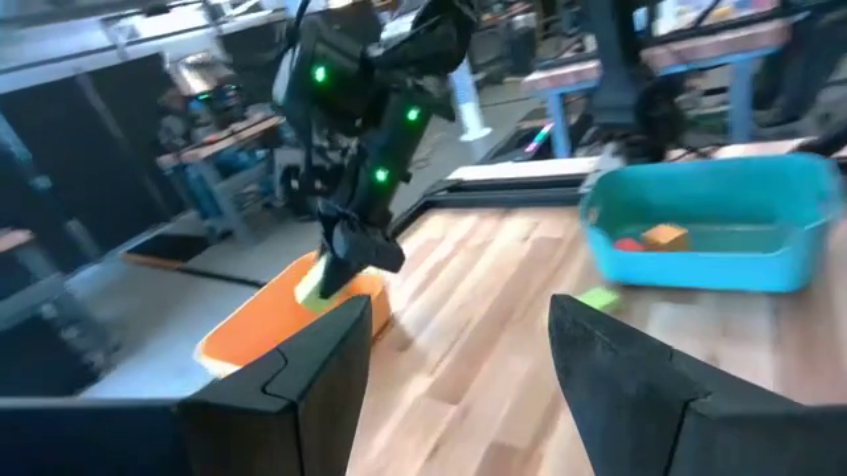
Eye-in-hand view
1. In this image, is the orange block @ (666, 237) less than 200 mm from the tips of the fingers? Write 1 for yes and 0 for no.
0
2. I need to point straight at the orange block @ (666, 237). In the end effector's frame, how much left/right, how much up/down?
It's 243 mm right and 94 mm down in the gripper's frame.
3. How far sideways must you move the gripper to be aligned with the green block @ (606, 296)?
168 mm right, approximately.
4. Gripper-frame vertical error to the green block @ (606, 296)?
In the gripper's frame, the vertical correction needed to align with the green block @ (606, 296) is 141 mm down.
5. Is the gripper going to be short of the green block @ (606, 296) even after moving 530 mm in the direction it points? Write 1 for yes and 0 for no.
0
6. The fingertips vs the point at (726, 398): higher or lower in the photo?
The fingertips are higher in the photo.
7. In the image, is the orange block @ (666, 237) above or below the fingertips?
The orange block @ (666, 237) appears above the fingertips in the image.
